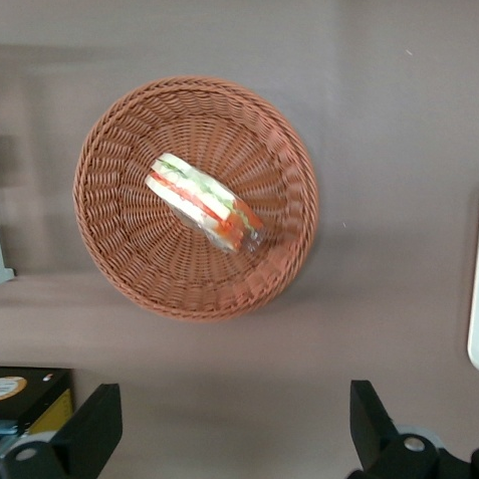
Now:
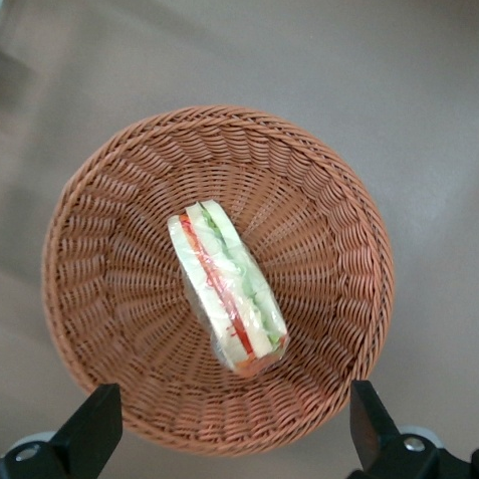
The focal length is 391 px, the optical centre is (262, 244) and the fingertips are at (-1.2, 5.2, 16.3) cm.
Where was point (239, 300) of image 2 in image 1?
[201, 196]
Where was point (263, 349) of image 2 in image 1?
[225, 213]
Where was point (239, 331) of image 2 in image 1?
[208, 212]
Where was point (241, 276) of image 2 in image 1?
[198, 184]
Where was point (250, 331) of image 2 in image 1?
[214, 208]
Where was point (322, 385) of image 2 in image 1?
[289, 248]
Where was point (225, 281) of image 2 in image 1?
[190, 192]
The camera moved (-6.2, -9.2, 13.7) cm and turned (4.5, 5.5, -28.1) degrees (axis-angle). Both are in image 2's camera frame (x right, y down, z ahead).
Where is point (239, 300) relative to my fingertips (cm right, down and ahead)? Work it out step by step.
Match in image 1: (201, 196)
Lens distortion: small
With the camera's turn undone = (201, 196) rotated by (-4.5, -5.5, 28.1) degrees = (187, 193)
Parallax in y = 193 - 300 = -107 px
Pixels from centre = 193 - 244 = -51 px
Depth = (focal length * move down - pixels from centre * move ahead) / parallax = (391 * (-9.2) - (-51) * 13.7) / (-107) = (-3597.2 - (-698.7)) / (-107) = -2898.5 / (-107) = 27.1 cm
Right of the camera = (x - centre x) * depth / focal length = (239 - 262) * 27.1 / 391 = -1.6 cm
Down from the camera = (y - centre y) * depth / focal length = (300 - 244) * 27.1 / 391 = 3.9 cm
From the fingertips = (right, down, depth) - fingertips = (-1.6, 3.9, 27.1) - (-1.2, 5.2, 16.3) = (-0.4, -1.3, 10.8) cm
Between the fingers? no
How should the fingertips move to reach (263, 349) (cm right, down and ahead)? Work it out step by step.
Match in image 1: (225, 213)
Lens distortion: small
With the camera's turn undone = (225, 213) rotated by (-4.5, -5.5, 28.1) degrees = (200, 219)
Parallax in y = 219 - 349 = -130 px
Pixels from centre = 219 - 244 = -25 px
Depth = (focal length * move down - pixels from centre * move ahead) / parallax = (391 * (-9.2) - (-25) * 13.7) / (-130) = (-3597.2 - (-342.5)) / (-130) = -3254.7 / (-130) = 25.0 cm
Right of the camera = (x - centre x) * depth / focal length = (263 - 262) * 25.0 / 391 = 0.1 cm
Down from the camera = (y - centre y) * depth / focal length = (349 - 244) * 25.0 / 391 = 6.7 cm
From the fingertips = (right, down, depth) - fingertips = (0.1, 6.7, 25.0) - (-1.2, 5.2, 16.3) = (1.3, 1.5, 8.7) cm
Between the fingers? no
